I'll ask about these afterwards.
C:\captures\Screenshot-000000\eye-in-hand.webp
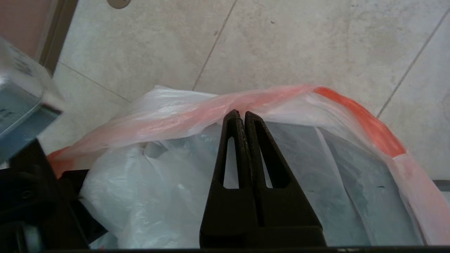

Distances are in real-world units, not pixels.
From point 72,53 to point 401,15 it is 62 cm.
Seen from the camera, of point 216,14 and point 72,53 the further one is point 72,53.
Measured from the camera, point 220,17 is 42 cm away.
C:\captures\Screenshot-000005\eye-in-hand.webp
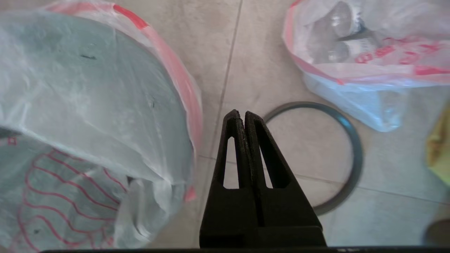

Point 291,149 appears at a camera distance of 49 cm.
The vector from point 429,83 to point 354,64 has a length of 9 cm.
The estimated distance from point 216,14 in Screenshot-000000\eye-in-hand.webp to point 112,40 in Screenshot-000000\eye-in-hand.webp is 22 cm.
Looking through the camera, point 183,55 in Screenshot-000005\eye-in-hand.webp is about 48 cm away.
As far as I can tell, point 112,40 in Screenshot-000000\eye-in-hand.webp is 46 cm from the camera.
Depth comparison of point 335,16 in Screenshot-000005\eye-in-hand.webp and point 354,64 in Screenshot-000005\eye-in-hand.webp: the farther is point 335,16 in Screenshot-000005\eye-in-hand.webp.
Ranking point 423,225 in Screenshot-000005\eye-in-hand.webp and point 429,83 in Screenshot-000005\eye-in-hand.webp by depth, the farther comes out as point 423,225 in Screenshot-000005\eye-in-hand.webp.
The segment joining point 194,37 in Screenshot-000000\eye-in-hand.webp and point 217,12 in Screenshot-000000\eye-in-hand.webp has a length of 6 cm.
